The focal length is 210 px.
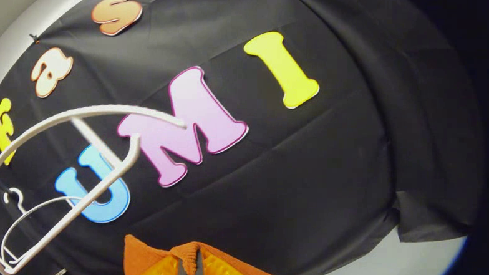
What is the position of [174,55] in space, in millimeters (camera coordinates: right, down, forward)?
(-215, -324, 594)

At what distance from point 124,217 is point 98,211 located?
11.7 centimetres

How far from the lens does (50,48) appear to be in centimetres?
48.4

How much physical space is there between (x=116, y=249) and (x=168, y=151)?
539mm

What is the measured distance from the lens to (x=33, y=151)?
50.1 centimetres

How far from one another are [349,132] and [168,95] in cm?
67.5

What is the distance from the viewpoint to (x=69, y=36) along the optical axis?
19.81 inches

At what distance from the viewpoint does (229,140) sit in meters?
0.61

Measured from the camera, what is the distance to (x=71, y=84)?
525 millimetres

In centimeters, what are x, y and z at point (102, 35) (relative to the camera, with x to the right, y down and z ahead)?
(-50.6, -49.2, 54.0)

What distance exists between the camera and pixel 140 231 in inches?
22.49

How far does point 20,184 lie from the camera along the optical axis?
449mm

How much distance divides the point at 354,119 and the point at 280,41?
427mm

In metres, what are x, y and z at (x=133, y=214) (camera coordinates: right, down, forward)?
(-0.376, 0.305, 0.567)

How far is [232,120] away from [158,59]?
0.35 metres

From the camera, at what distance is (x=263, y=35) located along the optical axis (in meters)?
0.63

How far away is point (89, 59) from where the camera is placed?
0.54m

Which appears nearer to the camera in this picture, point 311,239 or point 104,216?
point 104,216

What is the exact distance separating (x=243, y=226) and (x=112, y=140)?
571mm
